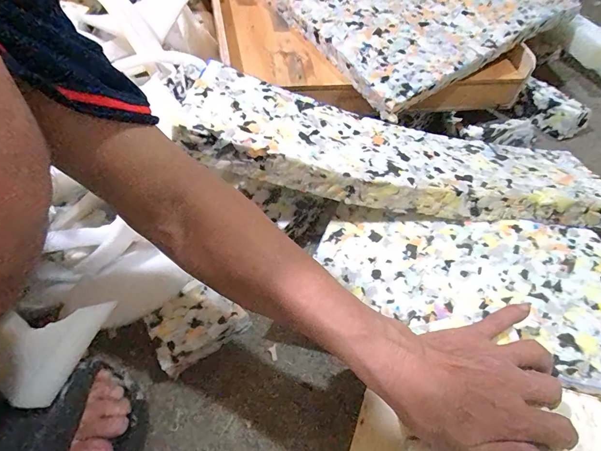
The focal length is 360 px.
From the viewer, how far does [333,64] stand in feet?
1.81

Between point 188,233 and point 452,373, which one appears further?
point 188,233

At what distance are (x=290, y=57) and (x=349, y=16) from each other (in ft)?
0.42

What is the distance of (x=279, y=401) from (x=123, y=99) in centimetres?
31.7

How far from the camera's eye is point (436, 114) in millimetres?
631

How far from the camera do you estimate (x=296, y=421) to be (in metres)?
0.37

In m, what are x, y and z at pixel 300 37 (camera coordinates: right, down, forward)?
(0.002, -0.312, 0.594)

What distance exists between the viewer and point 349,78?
53.6cm

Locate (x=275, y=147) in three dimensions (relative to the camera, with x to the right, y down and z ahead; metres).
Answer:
(-0.026, -0.087, 0.403)

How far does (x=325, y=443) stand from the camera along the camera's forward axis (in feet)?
1.14

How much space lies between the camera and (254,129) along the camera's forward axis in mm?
412

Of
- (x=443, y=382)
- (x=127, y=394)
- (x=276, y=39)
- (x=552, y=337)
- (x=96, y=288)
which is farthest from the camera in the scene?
(x=276, y=39)

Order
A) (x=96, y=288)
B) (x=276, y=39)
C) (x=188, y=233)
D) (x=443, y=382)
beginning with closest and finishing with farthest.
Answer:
1. (x=443, y=382)
2. (x=188, y=233)
3. (x=96, y=288)
4. (x=276, y=39)

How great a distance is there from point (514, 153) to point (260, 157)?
381 mm

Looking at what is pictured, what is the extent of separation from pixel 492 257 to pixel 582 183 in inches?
7.20

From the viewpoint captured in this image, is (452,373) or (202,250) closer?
(452,373)

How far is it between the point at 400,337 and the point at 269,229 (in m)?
0.13

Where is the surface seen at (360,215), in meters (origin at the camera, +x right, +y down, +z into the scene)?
(0.082, -0.014, 0.474)

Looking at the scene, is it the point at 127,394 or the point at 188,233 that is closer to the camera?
the point at 188,233

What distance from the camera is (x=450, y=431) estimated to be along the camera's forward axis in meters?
0.23

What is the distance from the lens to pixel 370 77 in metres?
0.51

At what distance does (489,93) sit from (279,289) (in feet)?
1.94

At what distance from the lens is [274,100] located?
46.3cm
